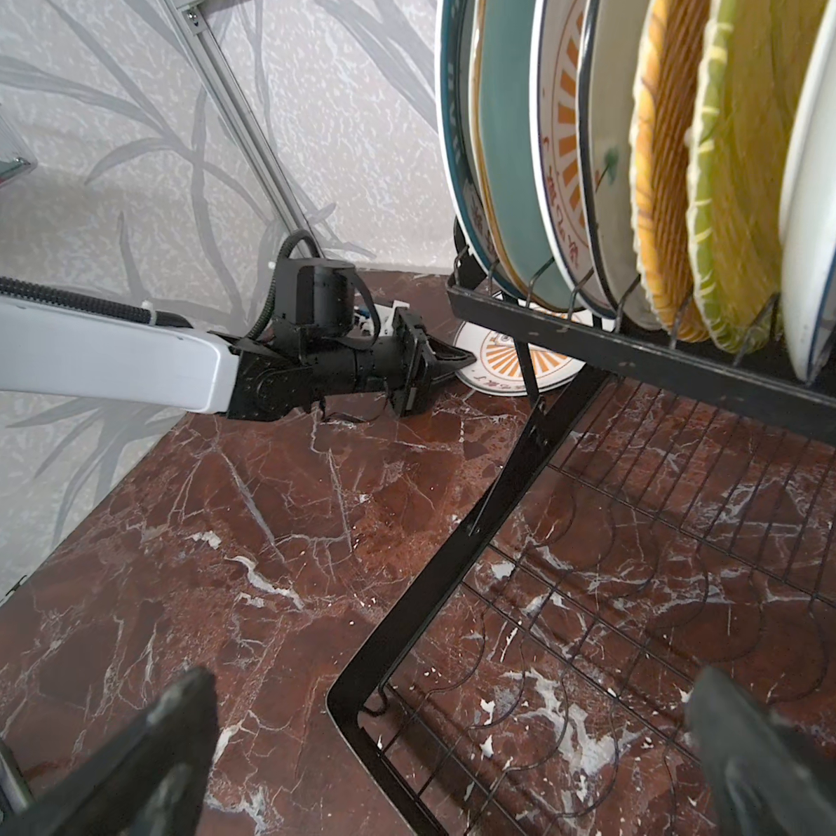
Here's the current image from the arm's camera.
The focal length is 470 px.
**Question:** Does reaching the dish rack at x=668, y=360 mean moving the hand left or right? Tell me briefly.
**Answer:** Confirmed: right.

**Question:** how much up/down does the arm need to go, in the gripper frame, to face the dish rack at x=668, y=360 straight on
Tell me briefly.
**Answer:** Around 2.5cm up, I think.

